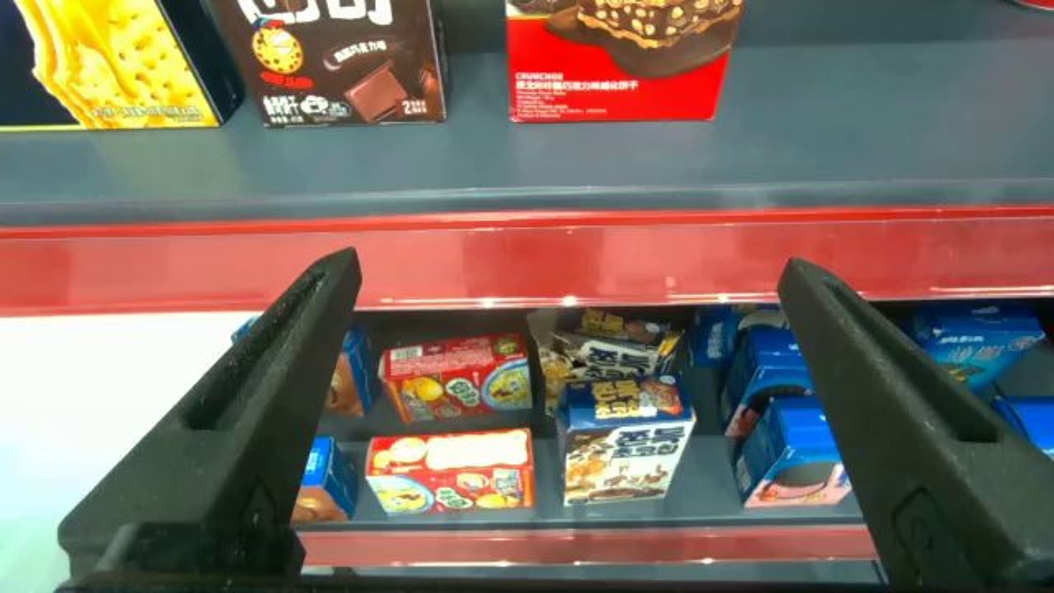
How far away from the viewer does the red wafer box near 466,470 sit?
~46.9 cm.
